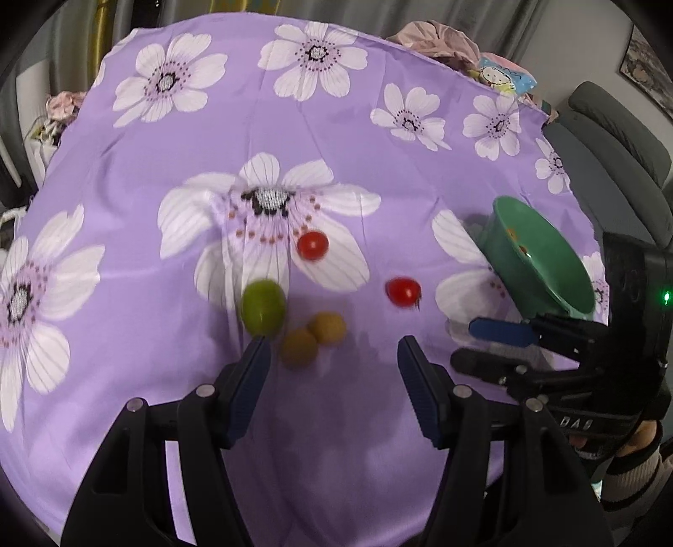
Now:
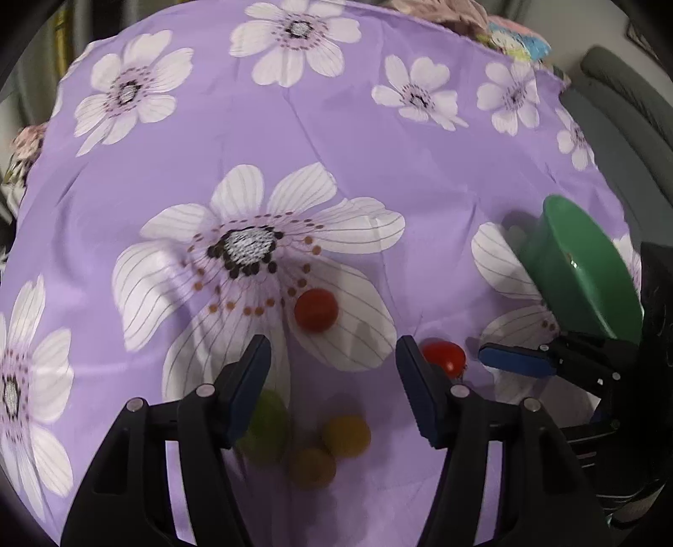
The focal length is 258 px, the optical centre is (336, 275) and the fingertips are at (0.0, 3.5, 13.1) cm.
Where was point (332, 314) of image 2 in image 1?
[323, 251]
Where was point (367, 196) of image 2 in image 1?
[355, 184]
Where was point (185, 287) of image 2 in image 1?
[221, 214]
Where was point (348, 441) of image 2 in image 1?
[330, 333]
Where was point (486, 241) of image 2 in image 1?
[444, 221]
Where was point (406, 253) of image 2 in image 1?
[380, 220]
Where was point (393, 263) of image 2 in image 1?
[370, 225]
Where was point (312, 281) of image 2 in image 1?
[311, 228]
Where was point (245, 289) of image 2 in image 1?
[264, 225]
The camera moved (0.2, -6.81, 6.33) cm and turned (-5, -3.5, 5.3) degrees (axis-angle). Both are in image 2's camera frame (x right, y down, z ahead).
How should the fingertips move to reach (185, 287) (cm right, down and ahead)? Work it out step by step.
Same point in image 1: (221, 214)
Lens distortion: too large to triangulate
Estimated depth ≈ 14.0 cm
Right of the camera ≈ -9.4 cm
Down from the camera ≈ 0.7 cm
From the fingertips = (right, down, depth) − fingertips = (-9.4, 0.7, 14.0) − (0.0, 3.5, 13.1) = (-9.4, -2.8, 0.9) cm
Between the fingers? no
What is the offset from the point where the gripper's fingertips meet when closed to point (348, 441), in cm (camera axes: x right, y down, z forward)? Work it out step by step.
Same point in image 1: (330, 333)
Lens distortion: too large to triangulate
Estimated depth ≈ 11.6 cm
Right of the camera ≈ 0.6 cm
Down from the camera ≈ 8.8 cm
From the fingertips = (right, down, depth) − fingertips = (0.6, 8.8, 11.6) − (0.0, 3.5, 13.1) = (0.6, 5.3, -1.5) cm
Between the fingers? no
